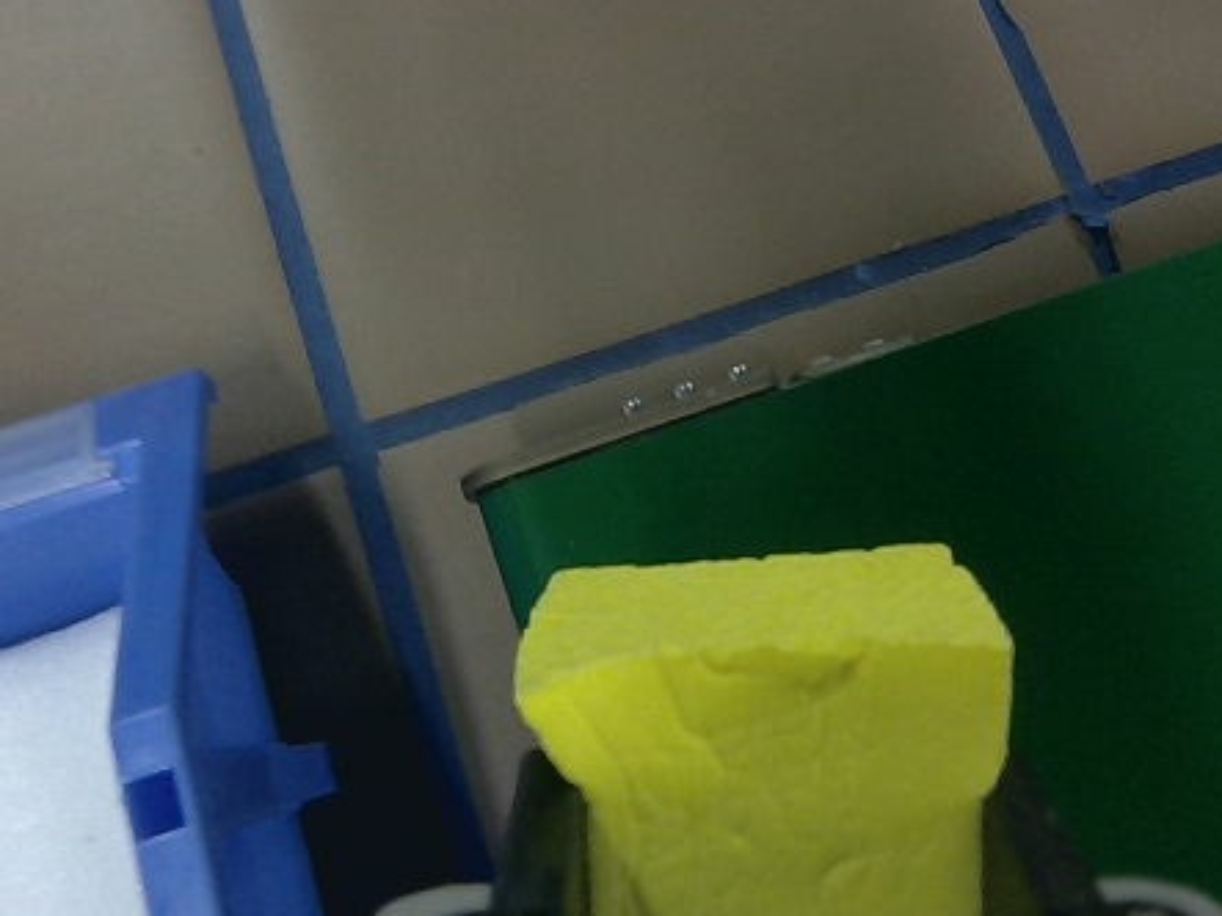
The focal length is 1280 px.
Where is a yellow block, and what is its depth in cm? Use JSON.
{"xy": [776, 729], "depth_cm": 14.1}
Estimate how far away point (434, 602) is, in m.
0.365
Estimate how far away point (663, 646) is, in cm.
14.3
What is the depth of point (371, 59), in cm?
41.1
